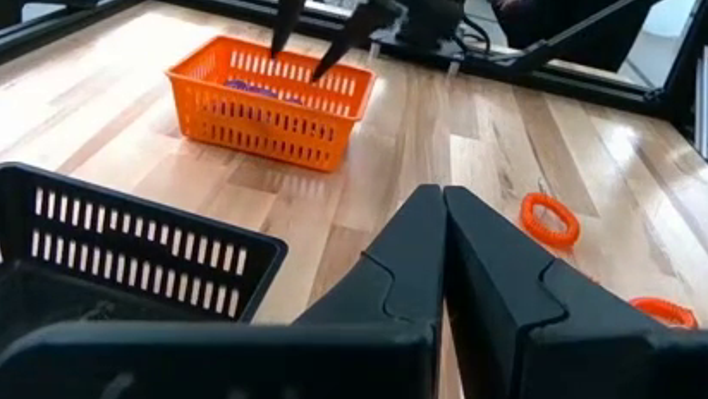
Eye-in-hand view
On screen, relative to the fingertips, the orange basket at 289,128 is higher.
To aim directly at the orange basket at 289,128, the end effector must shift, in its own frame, down.
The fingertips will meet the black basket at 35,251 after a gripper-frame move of 20cm to the left, 11cm down and 15cm forward.
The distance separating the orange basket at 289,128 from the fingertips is 33cm.
